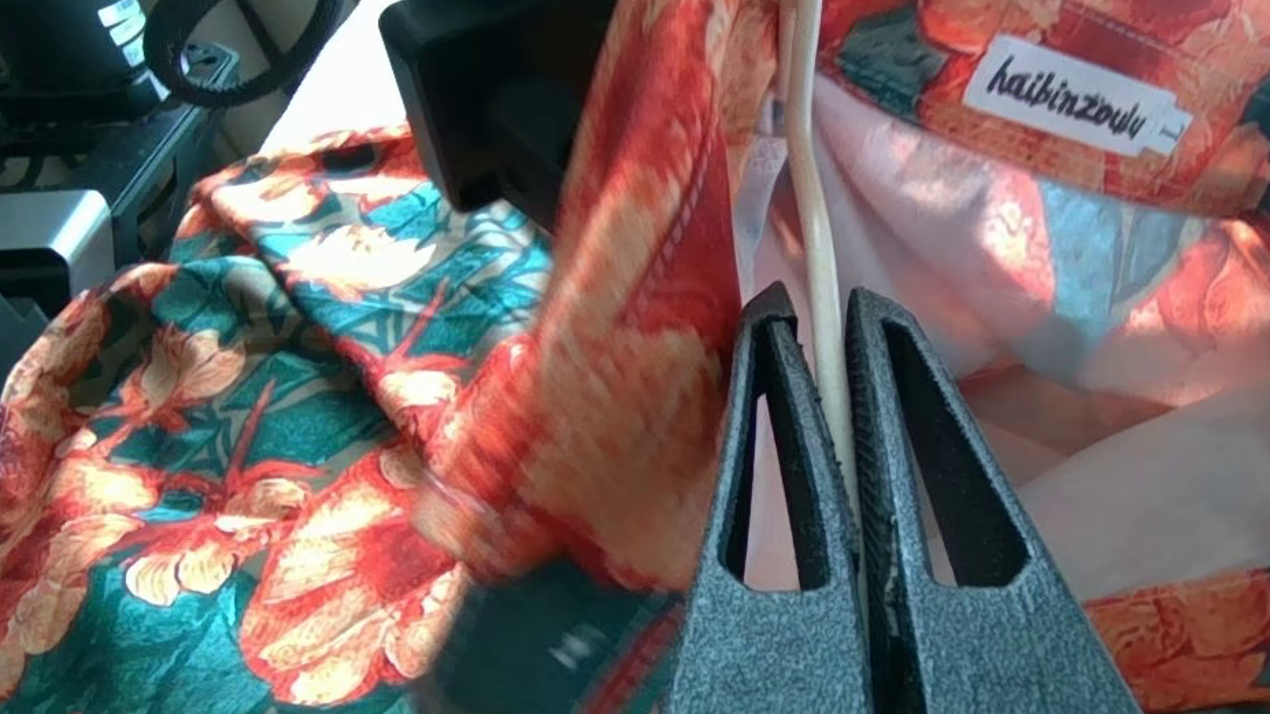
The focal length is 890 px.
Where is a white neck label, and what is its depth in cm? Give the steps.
Location: (1039, 88)
Edge pixels: (1067, 138), (1091, 64)
Apparent size = sqrt((1091 - 1067)^2 + (138 - 64)^2) = 78 px
True size ≈ 1.4 cm
Distance from the camera = focal length * true size / apparent size = 890 * 1.4 / 78 = 16.0 cm
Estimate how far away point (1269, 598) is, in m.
0.20
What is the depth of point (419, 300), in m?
0.34
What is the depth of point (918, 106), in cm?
16.4
